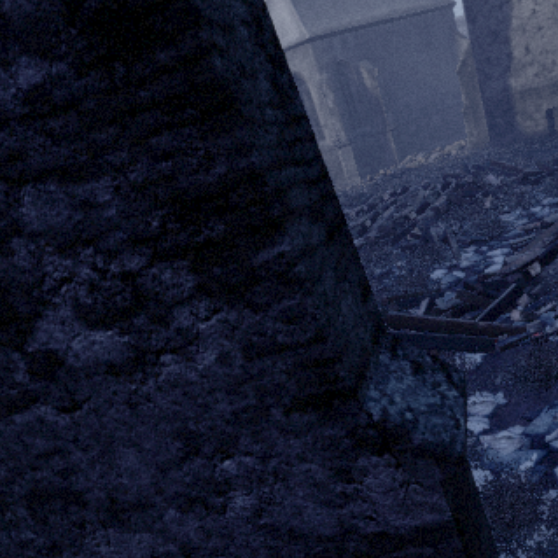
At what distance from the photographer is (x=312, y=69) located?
33.1 metres

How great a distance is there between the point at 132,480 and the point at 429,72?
37.3 metres

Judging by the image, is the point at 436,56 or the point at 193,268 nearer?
the point at 193,268

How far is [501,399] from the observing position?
5771mm

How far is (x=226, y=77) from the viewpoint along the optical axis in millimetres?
1523

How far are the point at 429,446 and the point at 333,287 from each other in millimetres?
584

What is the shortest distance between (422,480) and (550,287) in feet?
24.1

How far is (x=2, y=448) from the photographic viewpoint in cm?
206

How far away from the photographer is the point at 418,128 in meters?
35.3

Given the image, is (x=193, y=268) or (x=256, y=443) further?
(x=256, y=443)

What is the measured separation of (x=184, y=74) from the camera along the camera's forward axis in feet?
5.01

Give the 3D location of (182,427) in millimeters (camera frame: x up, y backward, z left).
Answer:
(-492, -1859, 306)

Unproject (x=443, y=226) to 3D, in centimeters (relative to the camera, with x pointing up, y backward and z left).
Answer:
(131, -1436, -425)

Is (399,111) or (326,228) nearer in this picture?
(326,228)

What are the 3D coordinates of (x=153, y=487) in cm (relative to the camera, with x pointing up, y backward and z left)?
(-72, -195, 43)

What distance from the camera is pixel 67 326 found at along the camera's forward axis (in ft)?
6.07

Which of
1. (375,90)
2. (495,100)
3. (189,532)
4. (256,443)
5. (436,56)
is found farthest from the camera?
(436,56)

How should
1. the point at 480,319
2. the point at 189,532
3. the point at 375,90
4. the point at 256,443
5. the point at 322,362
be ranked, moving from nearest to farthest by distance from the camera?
the point at 322,362, the point at 256,443, the point at 189,532, the point at 480,319, the point at 375,90

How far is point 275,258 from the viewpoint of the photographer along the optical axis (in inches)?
63.3

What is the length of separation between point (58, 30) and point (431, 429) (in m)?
1.43

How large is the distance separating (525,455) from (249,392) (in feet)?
12.8

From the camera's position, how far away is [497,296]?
27.3ft

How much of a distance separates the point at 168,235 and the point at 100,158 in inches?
9.6
